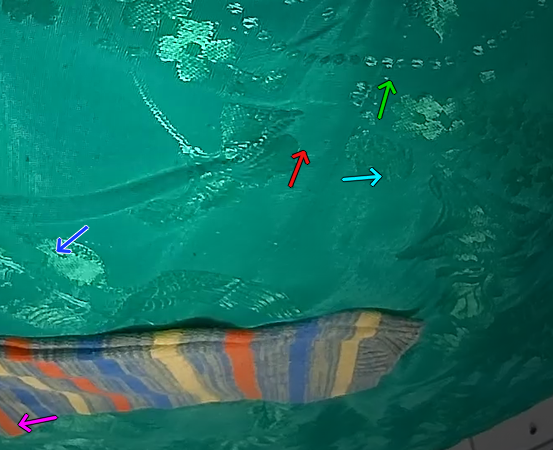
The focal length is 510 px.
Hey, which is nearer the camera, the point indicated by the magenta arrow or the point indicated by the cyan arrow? the point indicated by the cyan arrow
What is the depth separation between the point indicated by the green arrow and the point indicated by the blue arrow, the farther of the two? 1.1 inches
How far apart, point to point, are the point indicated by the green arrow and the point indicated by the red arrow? 1.1 inches
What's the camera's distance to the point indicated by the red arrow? 4.9 inches
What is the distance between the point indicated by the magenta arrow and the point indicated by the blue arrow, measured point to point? 7.8 inches
